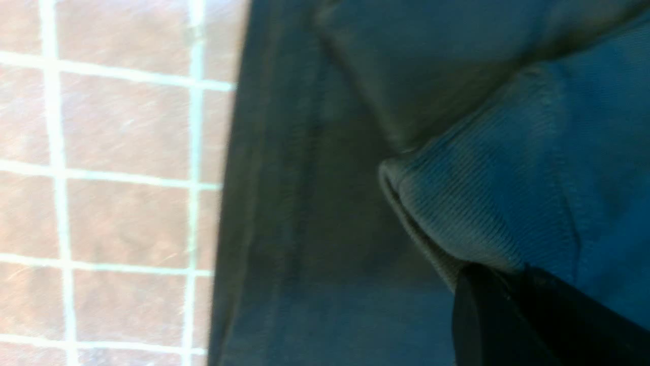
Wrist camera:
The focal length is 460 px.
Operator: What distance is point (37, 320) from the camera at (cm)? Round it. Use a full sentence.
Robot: From the viewpoint of this photo, point (37, 320) is 19cm away.
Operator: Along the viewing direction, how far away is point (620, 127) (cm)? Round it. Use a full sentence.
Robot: Point (620, 127) has a depth from the camera of 17cm.
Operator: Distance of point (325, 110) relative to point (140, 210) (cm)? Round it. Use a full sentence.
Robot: Measured point to point, point (140, 210) and point (325, 110) are 8cm apart.
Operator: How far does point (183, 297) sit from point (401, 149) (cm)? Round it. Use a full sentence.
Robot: The real-world distance between point (401, 149) and point (183, 297) is approximately 11cm.
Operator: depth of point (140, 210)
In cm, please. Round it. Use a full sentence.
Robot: The photo places point (140, 210) at a depth of 18cm.
